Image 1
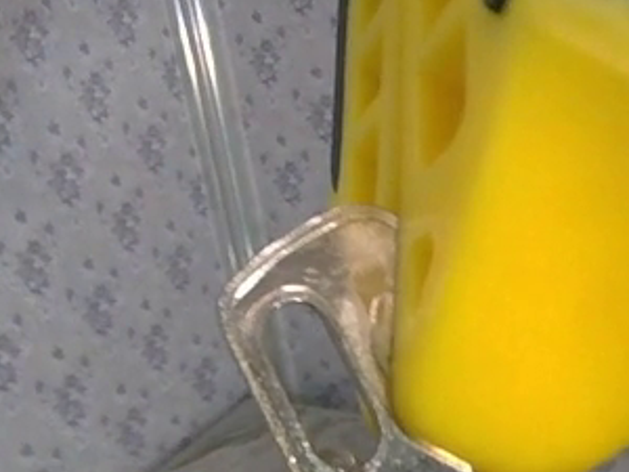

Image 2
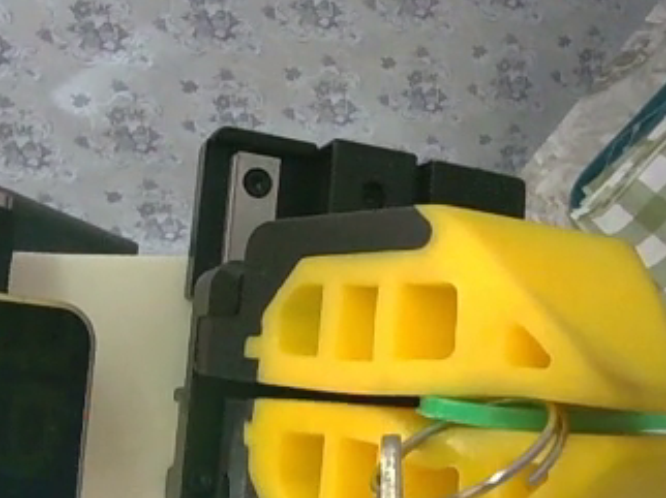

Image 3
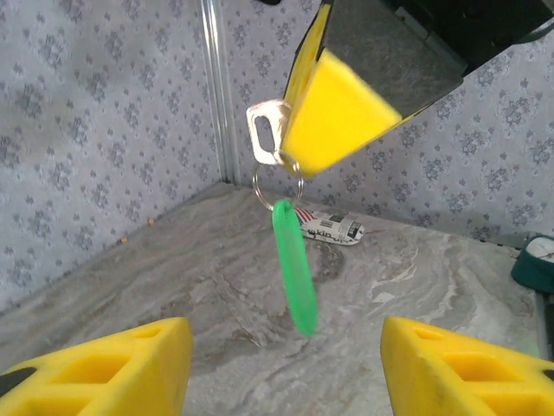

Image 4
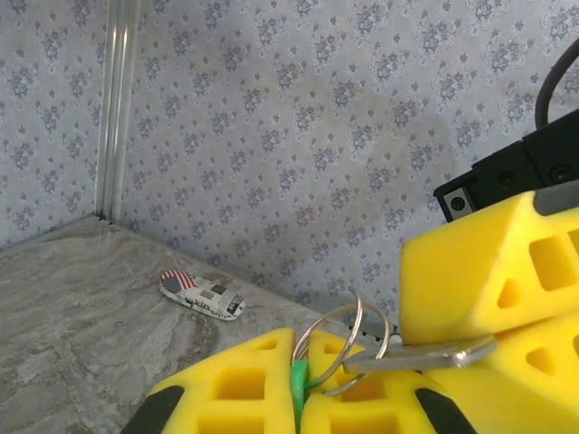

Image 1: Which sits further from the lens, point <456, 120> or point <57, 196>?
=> point <57, 196>
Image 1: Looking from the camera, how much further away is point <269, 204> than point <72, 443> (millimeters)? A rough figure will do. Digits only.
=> 159
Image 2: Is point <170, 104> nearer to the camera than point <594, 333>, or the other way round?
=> point <594, 333>
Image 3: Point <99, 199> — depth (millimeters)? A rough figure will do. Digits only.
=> 665
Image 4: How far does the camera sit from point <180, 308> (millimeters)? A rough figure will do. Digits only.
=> 635
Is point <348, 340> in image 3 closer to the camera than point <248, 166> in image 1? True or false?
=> true
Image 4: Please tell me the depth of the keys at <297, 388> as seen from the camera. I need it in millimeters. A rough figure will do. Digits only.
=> 66
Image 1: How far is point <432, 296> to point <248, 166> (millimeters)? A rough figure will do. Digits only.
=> 851
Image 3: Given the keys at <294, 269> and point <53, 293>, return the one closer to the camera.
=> keys at <294, 269>
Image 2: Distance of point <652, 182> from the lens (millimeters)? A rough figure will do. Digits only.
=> 591
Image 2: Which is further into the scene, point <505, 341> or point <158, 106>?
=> point <158, 106>
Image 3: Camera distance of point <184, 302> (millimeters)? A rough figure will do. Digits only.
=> 535
